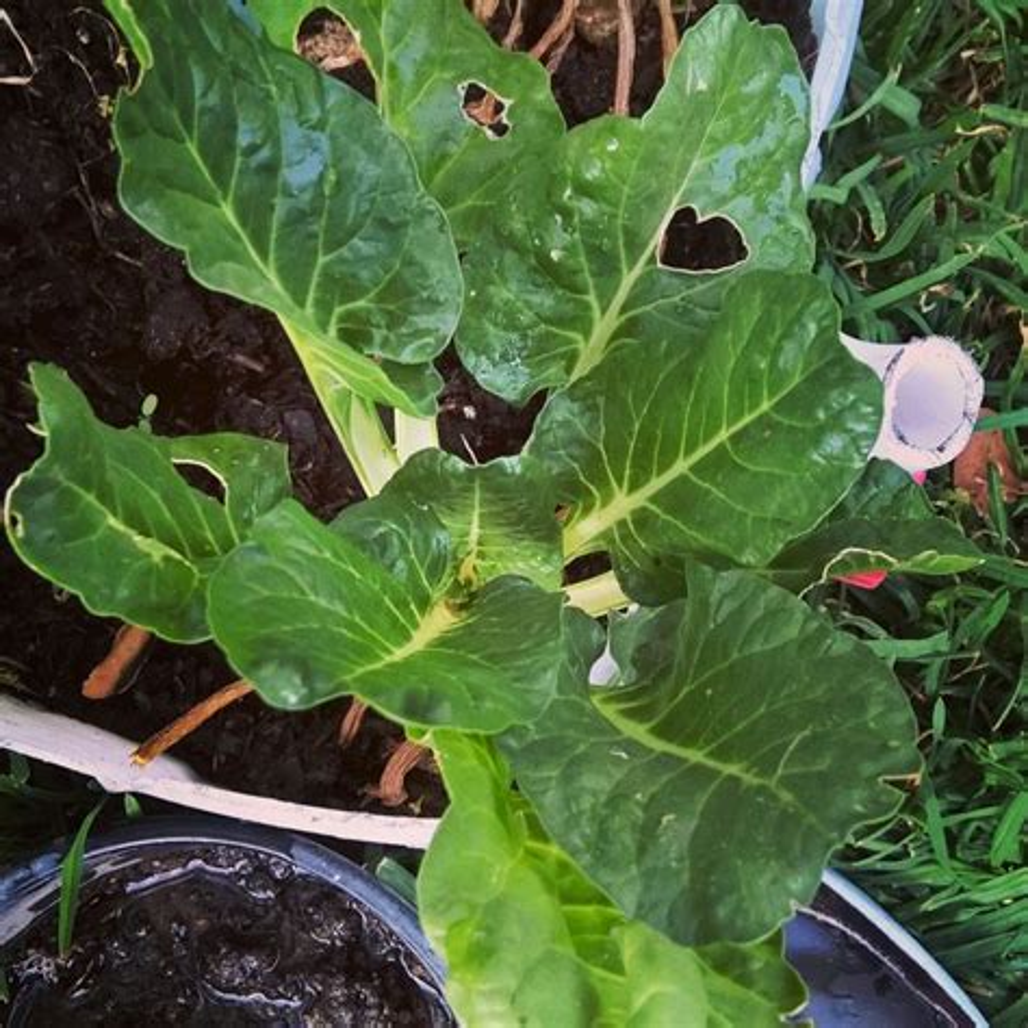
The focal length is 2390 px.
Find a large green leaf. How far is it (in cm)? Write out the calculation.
Pixel: (718, 760)
Edge pixels: (562, 846), (879, 664)
Span in the image = √((879 - 562)² + (846 - 664)²) = 366 px
Real span ≈ 11.4 cm
Depth = focal length × real span / span in the image = 2390 × 11.4 / 366 = 74.4 cm
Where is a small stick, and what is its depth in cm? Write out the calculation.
Pixel: (189, 721)
Edge pixels: (133, 762), (248, 682)
Span in the image = √((248 - 133)² + (762 - 682)²) = 140 px
Real span ≈ 5.2 cm
Depth = focal length × real span / span in the image = 2390 × 5.2 / 140 = 88.8 cm
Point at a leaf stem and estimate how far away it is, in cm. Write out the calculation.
Pixel: (350, 419)
Edge pixels: (283, 319), (387, 480)
Span in the image = √((387 - 283)² + (480 - 319)²) = 192 px
Real span ≈ 7.1 cm
Depth = focal length × real span / span in the image = 2390 × 7.1 / 192 = 88.4 cm
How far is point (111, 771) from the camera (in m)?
0.896
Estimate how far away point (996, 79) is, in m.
1.160
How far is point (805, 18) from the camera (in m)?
0.997
